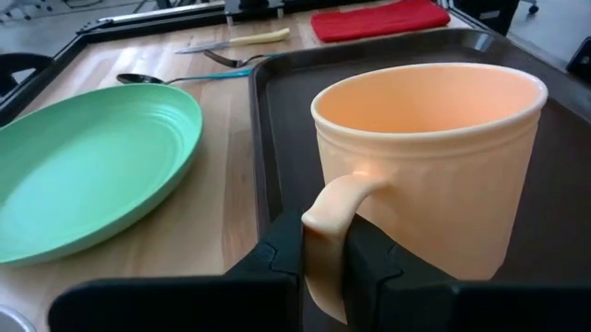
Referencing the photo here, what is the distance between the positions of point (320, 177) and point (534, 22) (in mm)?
3334

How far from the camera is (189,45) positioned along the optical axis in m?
0.578

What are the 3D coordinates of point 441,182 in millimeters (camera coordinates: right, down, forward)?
(47, 4, 96)

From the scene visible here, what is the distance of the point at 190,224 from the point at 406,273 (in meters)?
0.239

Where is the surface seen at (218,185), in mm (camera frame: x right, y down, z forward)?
(-78, 17, 297)

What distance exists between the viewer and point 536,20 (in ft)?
8.568

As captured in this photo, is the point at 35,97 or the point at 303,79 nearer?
the point at 303,79

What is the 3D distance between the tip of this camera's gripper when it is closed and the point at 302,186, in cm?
17.3

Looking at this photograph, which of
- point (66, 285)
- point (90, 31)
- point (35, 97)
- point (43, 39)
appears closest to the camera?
point (66, 285)

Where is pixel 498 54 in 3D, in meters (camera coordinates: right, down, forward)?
(0.275, -0.156, 0.405)

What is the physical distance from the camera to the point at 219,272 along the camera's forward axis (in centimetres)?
23.0

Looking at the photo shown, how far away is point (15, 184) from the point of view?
1.030 feet

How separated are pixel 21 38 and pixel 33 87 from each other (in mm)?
4259

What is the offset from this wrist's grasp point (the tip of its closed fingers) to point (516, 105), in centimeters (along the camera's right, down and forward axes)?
(7.6, -4.4, 0.7)

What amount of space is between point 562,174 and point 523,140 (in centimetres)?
22.9

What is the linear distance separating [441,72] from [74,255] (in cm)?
31.1

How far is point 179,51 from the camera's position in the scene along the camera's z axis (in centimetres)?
56.1

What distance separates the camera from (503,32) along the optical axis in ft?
2.385

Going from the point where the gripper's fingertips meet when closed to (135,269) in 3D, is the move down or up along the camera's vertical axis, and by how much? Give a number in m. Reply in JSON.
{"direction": "down", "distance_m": 0.063}

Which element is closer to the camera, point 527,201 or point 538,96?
point 538,96

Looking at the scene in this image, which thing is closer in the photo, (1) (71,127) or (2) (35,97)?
(1) (71,127)

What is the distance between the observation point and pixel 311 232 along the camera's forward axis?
87 mm

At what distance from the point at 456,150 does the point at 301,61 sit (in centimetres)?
39.3

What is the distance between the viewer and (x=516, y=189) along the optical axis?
109 mm

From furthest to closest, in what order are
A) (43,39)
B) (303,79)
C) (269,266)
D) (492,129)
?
(43,39), (303,79), (492,129), (269,266)

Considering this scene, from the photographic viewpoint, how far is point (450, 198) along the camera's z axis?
99 millimetres

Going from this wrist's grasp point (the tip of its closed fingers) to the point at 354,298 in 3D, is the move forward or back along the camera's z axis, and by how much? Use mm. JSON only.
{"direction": "back", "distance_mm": 28}
